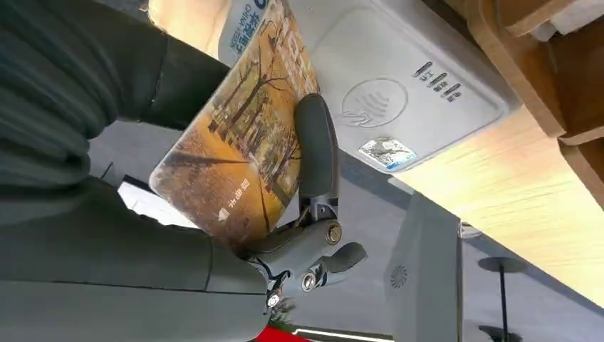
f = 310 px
Check whether the distance from the camera to the surface at 345,140 is below 40 cm. Reply YES or NO.
Answer: YES
